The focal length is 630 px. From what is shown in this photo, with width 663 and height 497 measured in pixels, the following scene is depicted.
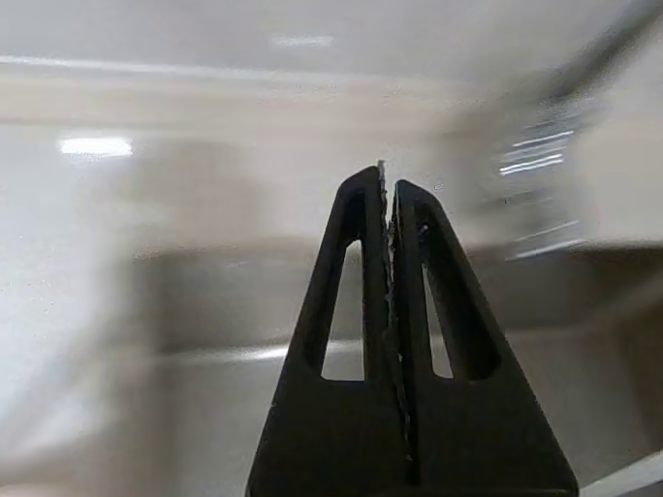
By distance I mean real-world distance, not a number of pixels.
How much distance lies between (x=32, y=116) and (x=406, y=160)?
10.05 inches

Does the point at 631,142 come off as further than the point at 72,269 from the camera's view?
Yes

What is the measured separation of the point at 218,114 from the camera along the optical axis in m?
0.425

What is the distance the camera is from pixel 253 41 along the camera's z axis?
381mm

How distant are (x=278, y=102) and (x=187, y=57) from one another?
0.071 metres

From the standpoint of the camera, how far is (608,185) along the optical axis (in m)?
0.525

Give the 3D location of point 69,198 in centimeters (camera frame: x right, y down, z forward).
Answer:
(-15.5, -3.0, 36.8)

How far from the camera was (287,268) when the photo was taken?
0.396 m

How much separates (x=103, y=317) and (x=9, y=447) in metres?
0.078

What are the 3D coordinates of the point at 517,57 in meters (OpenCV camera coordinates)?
(0.127, -0.131, 0.426)

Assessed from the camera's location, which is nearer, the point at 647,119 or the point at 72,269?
the point at 72,269

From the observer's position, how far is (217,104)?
41.8 centimetres

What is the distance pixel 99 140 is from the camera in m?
0.389

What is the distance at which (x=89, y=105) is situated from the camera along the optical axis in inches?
15.53

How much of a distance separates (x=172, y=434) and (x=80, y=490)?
0.165 feet

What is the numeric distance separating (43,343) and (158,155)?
136 millimetres

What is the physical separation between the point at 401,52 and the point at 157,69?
158mm

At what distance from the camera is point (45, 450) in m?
0.310

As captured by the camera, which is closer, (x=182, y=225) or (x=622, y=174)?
(x=182, y=225)

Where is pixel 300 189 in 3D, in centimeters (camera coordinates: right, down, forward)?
(-2.1, -4.0, 42.5)

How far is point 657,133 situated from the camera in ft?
1.809
